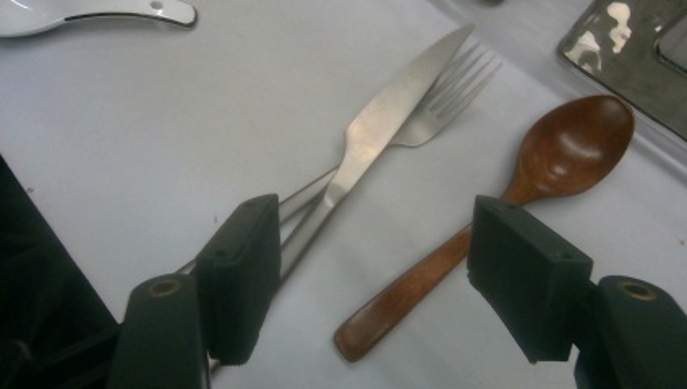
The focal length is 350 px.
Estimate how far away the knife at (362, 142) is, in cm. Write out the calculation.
True size ≈ 1.9 cm
Edge pixels: (347, 131), (378, 154)
Size in pixels = sqrt((378 - 347)^2 + (154 - 131)^2) = 39 px
Distance = focal length * true size / size in pixels = 350 * 1.9 / 39 = 17.1 cm
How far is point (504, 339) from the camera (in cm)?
15.6
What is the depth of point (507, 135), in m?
0.189
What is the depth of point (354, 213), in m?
0.174
